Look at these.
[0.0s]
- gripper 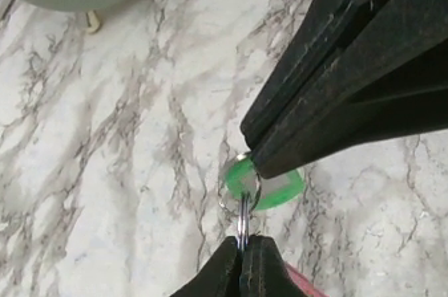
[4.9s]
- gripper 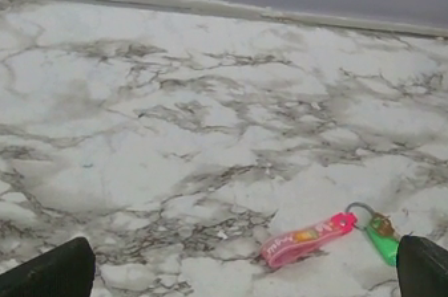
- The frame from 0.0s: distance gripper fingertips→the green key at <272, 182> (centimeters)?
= 2.4
